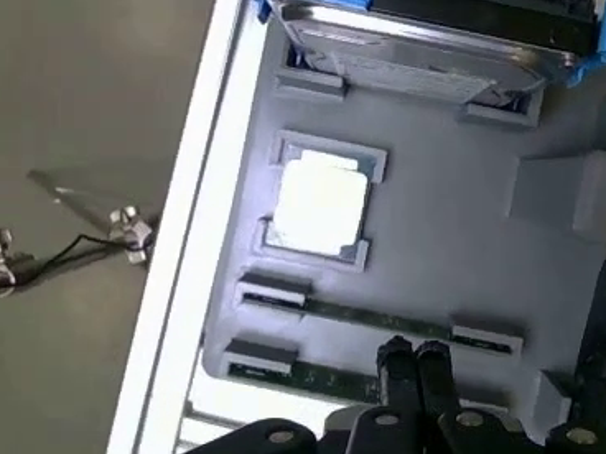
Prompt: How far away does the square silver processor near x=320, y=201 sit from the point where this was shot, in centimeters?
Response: 32.5cm

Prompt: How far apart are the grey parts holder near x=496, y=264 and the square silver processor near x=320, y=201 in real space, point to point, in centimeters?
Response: 9.7cm

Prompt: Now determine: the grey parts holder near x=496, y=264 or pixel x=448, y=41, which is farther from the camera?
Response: the grey parts holder near x=496, y=264

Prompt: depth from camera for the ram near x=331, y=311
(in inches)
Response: 13.1in

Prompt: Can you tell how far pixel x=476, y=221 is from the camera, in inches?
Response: 13.0in

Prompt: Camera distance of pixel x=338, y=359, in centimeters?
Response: 34.4cm

